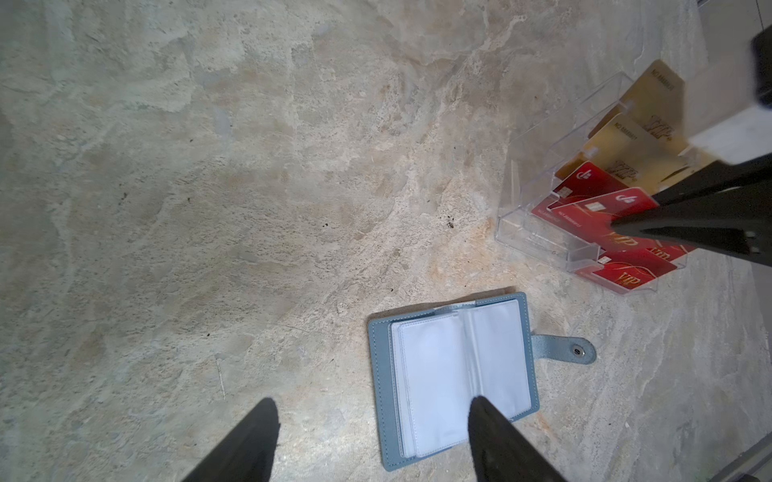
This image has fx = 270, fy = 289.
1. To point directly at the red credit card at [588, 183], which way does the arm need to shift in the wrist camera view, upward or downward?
up
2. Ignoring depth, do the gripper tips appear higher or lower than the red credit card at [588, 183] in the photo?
lower
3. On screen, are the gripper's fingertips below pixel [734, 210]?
yes
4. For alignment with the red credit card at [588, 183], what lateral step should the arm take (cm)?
right: 18.4 centimetres
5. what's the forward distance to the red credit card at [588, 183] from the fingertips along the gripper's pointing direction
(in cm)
~16.3 centimetres
